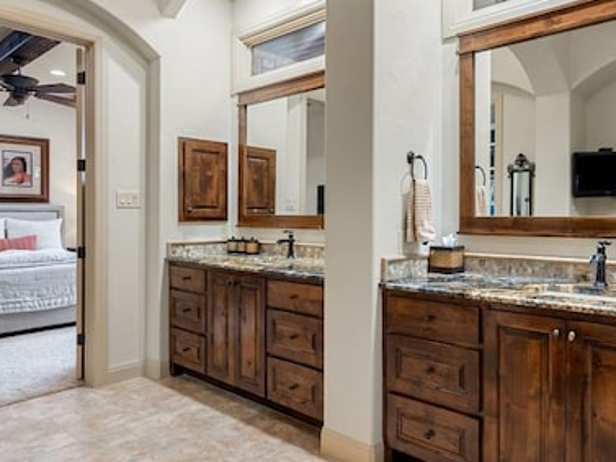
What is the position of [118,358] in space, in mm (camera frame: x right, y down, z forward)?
(-1300, 890, 3869)

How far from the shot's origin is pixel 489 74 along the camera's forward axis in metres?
2.61

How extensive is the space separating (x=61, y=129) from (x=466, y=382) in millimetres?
7787

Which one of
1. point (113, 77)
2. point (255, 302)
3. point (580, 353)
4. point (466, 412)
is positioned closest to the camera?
point (580, 353)

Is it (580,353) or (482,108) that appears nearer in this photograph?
(580,353)

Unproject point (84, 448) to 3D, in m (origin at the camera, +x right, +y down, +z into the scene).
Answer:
(-1.11, 1.10, 2.83)

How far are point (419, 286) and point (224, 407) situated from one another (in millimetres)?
1672

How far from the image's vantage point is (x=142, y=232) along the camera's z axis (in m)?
3.98

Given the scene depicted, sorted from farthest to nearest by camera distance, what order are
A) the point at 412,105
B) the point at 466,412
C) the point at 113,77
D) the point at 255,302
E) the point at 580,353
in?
the point at 113,77
the point at 255,302
the point at 412,105
the point at 466,412
the point at 580,353

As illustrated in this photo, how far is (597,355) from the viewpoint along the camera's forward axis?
5.44 ft

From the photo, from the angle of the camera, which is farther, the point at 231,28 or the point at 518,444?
the point at 231,28

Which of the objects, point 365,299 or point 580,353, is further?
point 365,299

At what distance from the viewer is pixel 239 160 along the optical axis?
14.0 ft

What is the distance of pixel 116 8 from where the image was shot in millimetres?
3639

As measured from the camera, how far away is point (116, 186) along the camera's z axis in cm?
382

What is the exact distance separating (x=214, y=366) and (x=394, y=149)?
196cm

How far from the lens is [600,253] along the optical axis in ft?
6.72

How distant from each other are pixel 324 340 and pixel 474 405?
0.89 meters

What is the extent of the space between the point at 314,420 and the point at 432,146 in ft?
5.38

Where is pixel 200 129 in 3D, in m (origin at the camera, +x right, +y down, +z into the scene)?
(-0.81, -0.79, 4.10)

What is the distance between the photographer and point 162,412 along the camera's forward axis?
3267 mm

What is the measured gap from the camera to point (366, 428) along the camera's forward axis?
241 cm

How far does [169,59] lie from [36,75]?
12.9 feet
